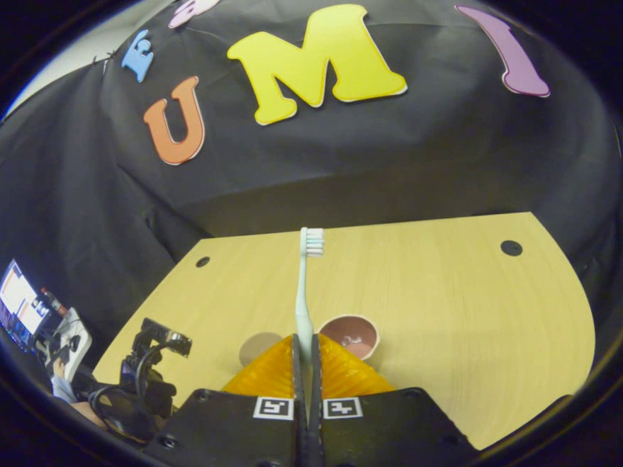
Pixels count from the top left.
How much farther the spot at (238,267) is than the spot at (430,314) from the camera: 11.4 in.
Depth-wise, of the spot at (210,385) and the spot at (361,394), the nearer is the spot at (361,394).
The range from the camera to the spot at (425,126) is 14.1 in.
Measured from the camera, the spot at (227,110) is 18.9 in away.
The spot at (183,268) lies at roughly 27.1 in from the camera.
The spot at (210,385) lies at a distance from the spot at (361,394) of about 14.4 in.
